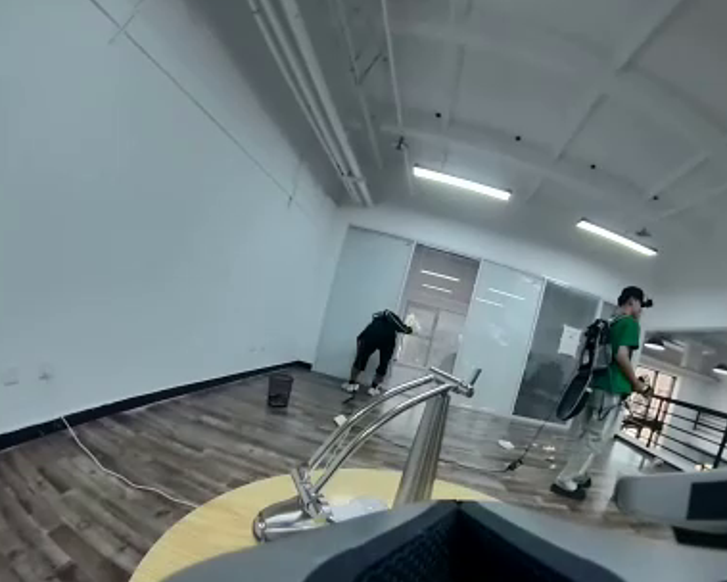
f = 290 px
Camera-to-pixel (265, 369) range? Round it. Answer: 3.7 meters.
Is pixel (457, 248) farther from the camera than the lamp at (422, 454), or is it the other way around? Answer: Pixel (457, 248).
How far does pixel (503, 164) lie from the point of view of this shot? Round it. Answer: 3.9 meters.
